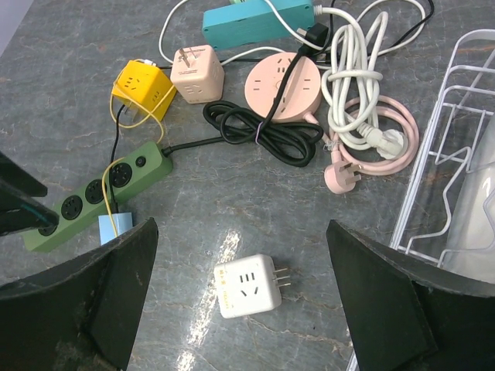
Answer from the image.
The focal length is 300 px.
Reading the camera's view from left to right, is the gripper reached after the green power strip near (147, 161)?
=> yes
To approach the green power strip from its side facing toward the gripper, should you come in from the left or right, in the camera's view?
=> right
If the photo is revealed on screen with an upward wipe, which of the plug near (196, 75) or the green power strip shows up first?
=> the green power strip
